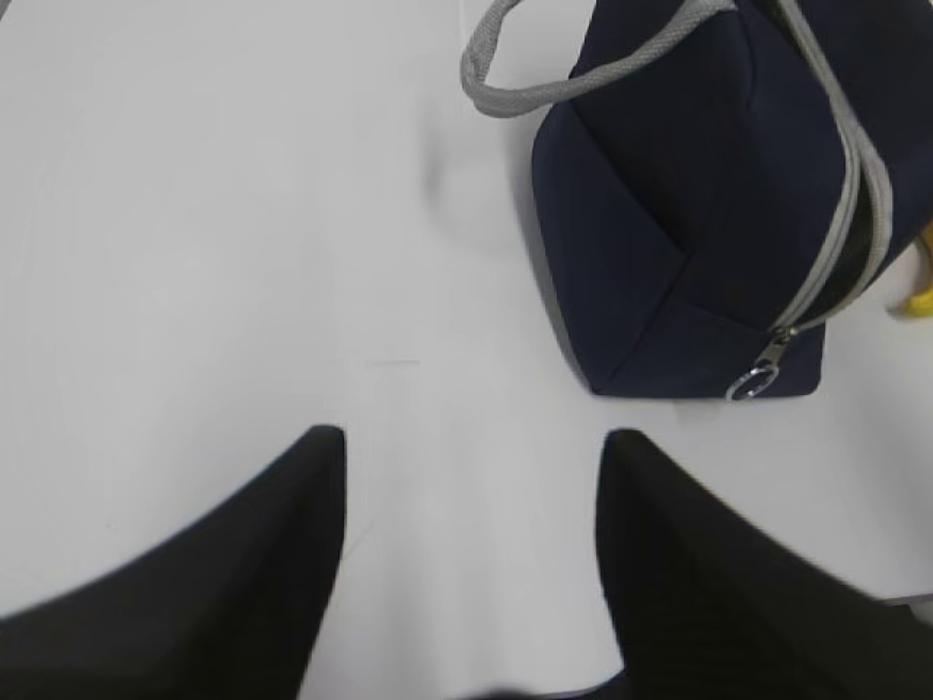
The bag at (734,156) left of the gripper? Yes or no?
no
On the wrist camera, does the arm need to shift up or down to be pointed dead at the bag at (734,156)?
up
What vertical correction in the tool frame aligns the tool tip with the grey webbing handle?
up by 4.8 cm
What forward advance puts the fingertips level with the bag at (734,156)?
21.3 cm
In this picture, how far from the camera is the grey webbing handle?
36.9 cm
